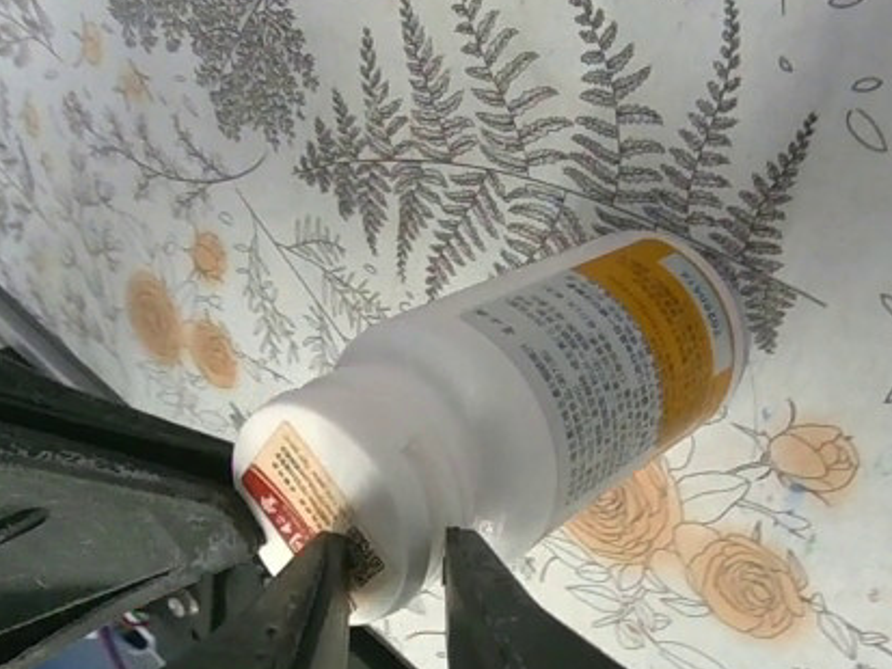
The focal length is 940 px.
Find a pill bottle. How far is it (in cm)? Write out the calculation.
Pixel: (508, 396)
Edge pixels: (442, 298), (546, 535)
Span in the image = sqrt((546 - 442)**2 + (535 - 298)**2) = 259 px
Real span ~ 4.6 cm
Depth = focal length * real span / span in the image = 940 * 4.6 / 259 = 16.7 cm
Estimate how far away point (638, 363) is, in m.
0.174
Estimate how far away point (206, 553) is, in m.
0.162
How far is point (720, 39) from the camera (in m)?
0.187
